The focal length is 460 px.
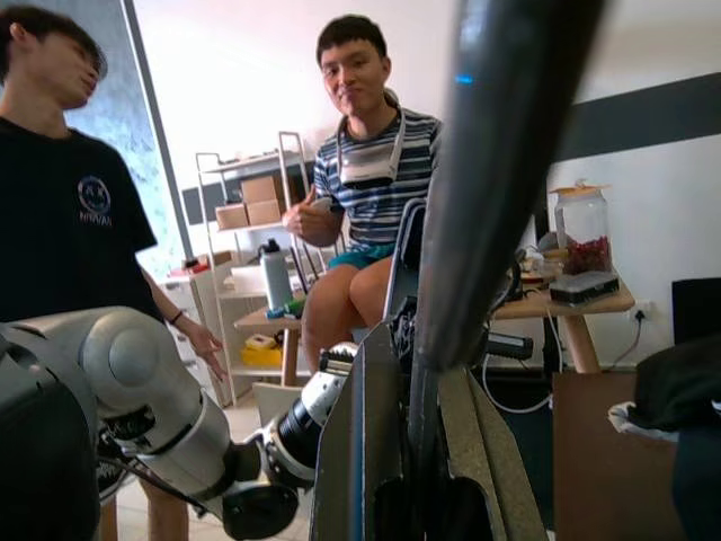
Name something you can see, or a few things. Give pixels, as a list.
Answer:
- hanger (496,134)

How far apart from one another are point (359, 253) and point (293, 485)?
3.076 feet

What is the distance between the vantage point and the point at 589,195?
123.7 centimetres

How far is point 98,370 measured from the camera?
272mm

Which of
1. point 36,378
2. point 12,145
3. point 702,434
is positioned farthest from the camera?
point 12,145

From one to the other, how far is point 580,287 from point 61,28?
4.433 ft

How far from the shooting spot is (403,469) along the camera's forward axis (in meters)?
0.067

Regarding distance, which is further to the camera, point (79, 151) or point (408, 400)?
point (79, 151)

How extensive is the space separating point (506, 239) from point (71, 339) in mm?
295

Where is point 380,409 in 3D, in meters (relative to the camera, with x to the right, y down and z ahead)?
(0.003, 0.024, 0.074)

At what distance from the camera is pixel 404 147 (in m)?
1.161

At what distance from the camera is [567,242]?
131.3 cm

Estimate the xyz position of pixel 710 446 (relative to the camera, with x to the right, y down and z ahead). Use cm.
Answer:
(26.9, 14.1, 34.0)

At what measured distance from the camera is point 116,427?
29.9 cm

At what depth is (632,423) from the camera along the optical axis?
18.06 inches

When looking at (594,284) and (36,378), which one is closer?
(36,378)

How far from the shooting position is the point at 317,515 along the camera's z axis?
6.4 centimetres
